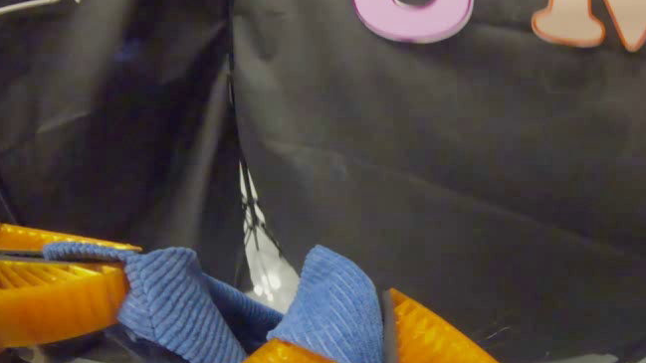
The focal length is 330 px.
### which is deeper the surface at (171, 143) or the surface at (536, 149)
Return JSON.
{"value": "surface at (171, 143)"}

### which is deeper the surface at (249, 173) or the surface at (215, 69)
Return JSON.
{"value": "surface at (249, 173)"}

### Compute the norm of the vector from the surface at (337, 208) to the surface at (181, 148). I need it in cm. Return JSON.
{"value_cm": 39.1}

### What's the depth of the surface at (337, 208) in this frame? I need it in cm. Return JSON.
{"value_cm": 65.4}

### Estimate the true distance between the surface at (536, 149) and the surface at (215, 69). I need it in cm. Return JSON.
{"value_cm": 68.8}

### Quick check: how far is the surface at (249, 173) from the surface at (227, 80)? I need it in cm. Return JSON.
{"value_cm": 27.0}

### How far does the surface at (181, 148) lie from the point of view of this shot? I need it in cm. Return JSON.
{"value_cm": 68.4}

